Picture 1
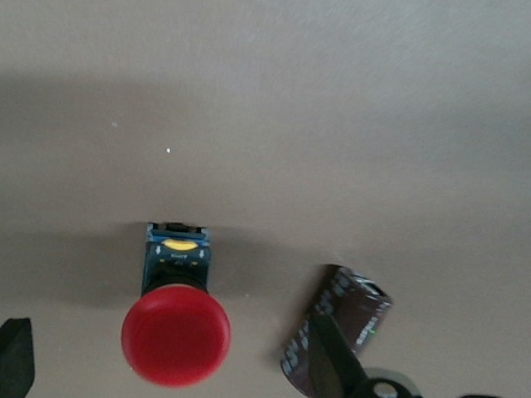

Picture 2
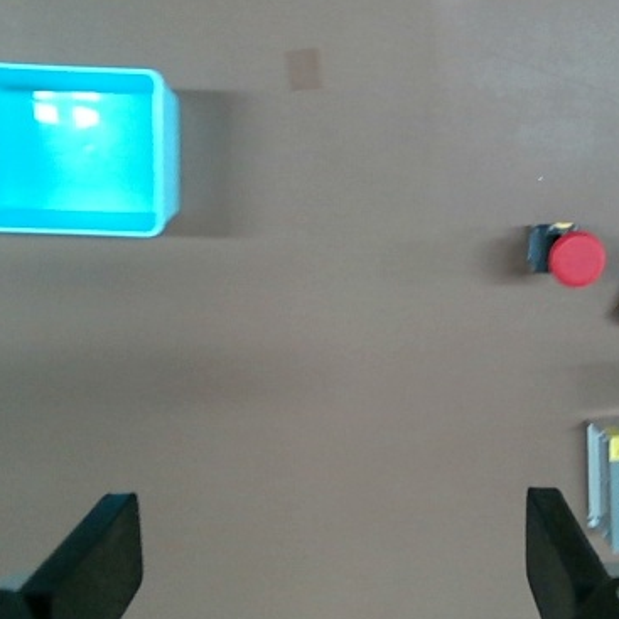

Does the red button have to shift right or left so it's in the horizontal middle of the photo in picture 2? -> Left
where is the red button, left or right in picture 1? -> Left
